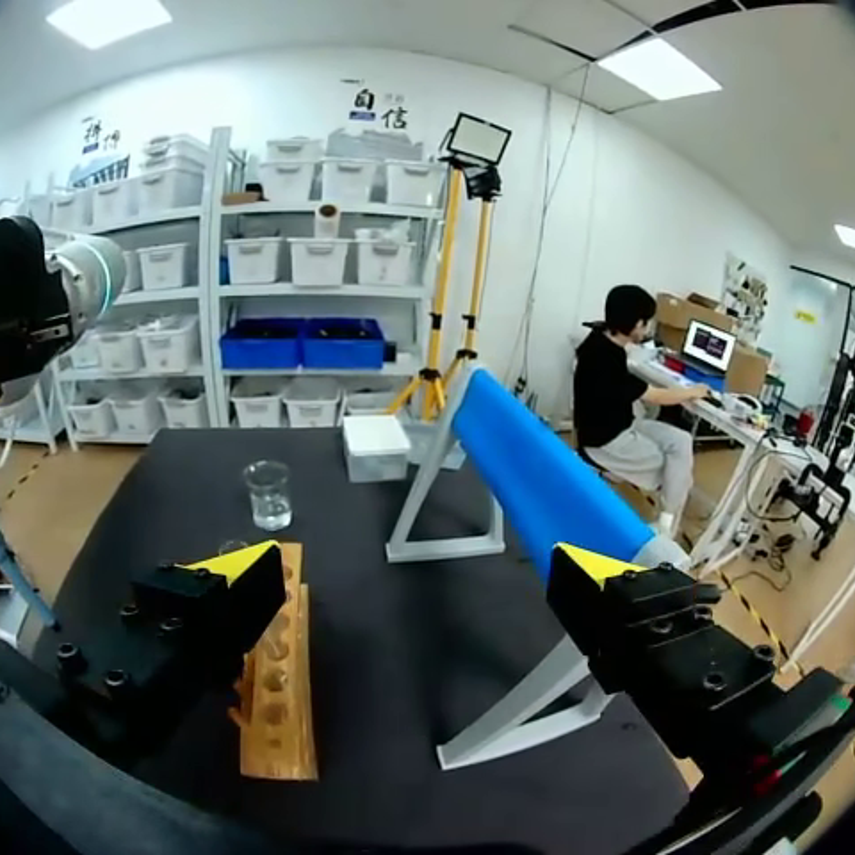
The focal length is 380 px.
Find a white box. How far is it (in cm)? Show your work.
Location: (376, 446)
Edge pixels: (344, 447), (410, 447)
Span in the image = 410 − 344 = 66 px
Physical span ≈ 11.0 cm
Depth = focal length × physical span / span in the image = 380 × 11.0 / 66 = 63.3 cm
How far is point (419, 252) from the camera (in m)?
2.144
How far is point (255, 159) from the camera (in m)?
1.744
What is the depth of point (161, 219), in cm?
137.3
